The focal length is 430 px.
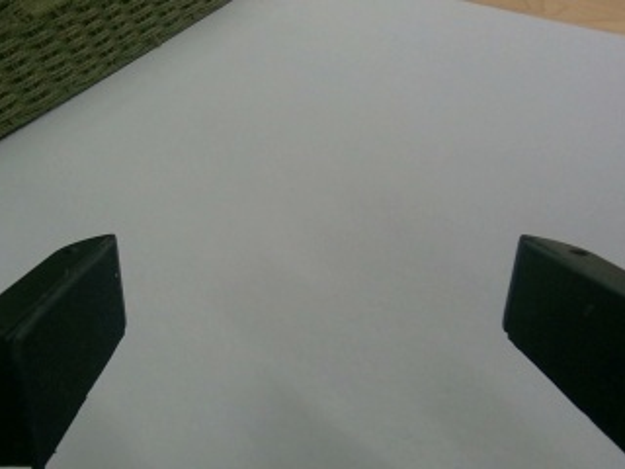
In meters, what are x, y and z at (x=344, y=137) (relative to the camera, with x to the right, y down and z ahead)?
(0.022, -0.068, 0.300)

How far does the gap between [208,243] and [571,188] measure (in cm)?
21.4

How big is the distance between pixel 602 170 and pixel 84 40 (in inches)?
15.64

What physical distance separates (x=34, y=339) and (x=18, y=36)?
0.36 m

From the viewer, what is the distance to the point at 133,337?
22.1 centimetres

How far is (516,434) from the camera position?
0.18 m

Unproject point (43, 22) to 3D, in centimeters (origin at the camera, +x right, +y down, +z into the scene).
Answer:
(-21.5, -17.0, 31.9)

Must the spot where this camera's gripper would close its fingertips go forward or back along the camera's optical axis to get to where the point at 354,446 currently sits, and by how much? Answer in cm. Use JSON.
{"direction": "forward", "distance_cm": 7.1}

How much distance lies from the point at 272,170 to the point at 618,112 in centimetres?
22.8

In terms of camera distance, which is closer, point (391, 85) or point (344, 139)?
point (344, 139)

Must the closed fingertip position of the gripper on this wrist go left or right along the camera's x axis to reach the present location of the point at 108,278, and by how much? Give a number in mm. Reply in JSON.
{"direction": "left", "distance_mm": 39}

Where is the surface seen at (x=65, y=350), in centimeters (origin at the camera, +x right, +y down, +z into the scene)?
(-4.0, 1.9, 6.6)

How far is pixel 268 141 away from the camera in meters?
0.30

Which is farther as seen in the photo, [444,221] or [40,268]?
[444,221]

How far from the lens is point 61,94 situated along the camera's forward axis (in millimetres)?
351

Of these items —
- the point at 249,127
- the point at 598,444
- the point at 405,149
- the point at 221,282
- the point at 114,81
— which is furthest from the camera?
the point at 114,81

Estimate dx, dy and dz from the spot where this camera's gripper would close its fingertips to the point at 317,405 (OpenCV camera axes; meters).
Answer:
(0.004, 0.072, 0.082)

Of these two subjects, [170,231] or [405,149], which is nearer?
[170,231]

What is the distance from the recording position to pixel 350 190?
0.887ft

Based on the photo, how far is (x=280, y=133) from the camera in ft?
1.01

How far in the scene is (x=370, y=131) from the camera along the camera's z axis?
0.30m

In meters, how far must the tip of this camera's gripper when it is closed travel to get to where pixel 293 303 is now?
0.12

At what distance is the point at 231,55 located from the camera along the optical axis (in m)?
0.38

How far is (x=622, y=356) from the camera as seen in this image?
7.4 cm

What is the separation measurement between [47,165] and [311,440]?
27.8 centimetres

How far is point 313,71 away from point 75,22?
0.671 feet

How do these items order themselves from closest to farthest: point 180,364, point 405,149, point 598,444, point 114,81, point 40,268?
point 40,268 < point 598,444 < point 180,364 < point 405,149 < point 114,81
